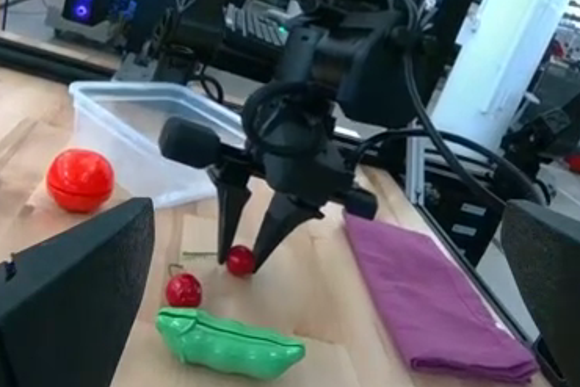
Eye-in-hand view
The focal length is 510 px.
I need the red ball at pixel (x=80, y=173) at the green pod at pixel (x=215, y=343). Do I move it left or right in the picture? right
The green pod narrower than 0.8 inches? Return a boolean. false
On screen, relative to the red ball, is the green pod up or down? down
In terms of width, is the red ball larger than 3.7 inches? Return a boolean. false
